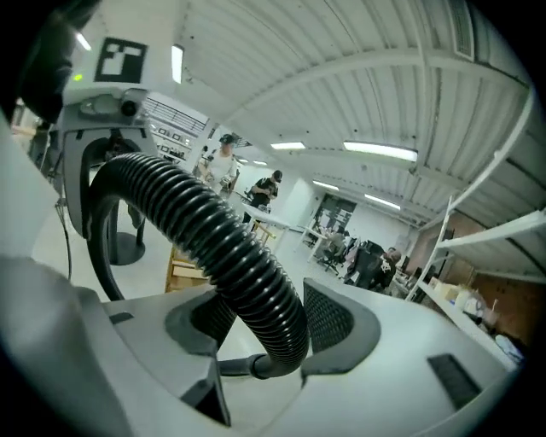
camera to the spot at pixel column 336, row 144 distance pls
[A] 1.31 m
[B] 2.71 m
[B]
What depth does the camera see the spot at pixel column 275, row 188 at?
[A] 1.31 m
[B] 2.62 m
[B]
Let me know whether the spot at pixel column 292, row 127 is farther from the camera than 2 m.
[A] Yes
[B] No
[A]
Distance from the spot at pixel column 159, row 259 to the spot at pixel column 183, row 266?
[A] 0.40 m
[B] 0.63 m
[A]
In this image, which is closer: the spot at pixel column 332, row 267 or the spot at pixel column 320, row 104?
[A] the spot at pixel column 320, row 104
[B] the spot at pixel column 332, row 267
[A]
